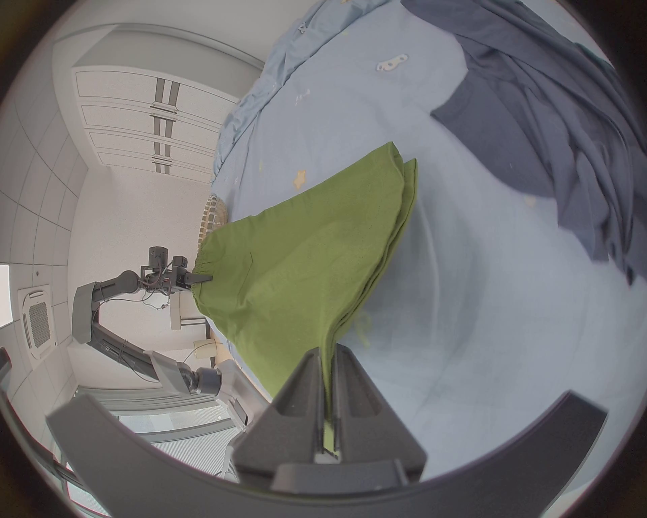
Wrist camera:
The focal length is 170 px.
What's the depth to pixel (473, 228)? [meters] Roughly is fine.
0.11 meters
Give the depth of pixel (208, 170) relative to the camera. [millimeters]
1753 millimeters
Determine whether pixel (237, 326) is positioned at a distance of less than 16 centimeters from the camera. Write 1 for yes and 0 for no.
0
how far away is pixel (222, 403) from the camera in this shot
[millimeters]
381 millimeters
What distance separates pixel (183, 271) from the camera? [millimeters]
383 millimeters
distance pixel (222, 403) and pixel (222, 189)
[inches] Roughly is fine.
35 inches
